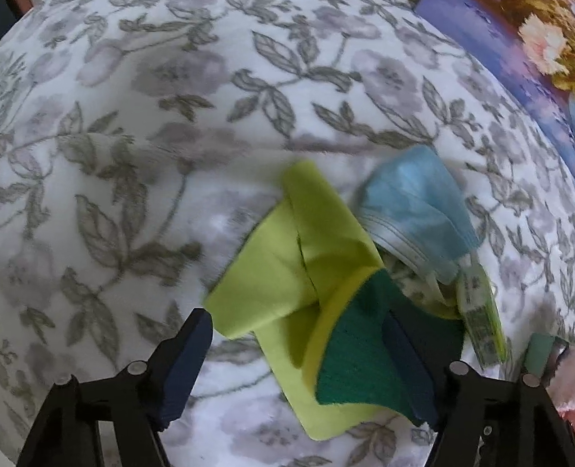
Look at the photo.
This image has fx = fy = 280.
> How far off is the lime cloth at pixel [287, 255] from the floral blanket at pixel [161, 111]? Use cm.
Around 13.0 centimetres, point to point.
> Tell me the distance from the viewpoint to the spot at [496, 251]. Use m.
About 0.190 metres.
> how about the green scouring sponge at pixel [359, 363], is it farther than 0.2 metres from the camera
no
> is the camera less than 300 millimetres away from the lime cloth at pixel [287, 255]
yes
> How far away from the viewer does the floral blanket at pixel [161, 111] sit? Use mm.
About 162 millimetres.
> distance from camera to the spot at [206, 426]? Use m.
Looks like 0.135 metres.
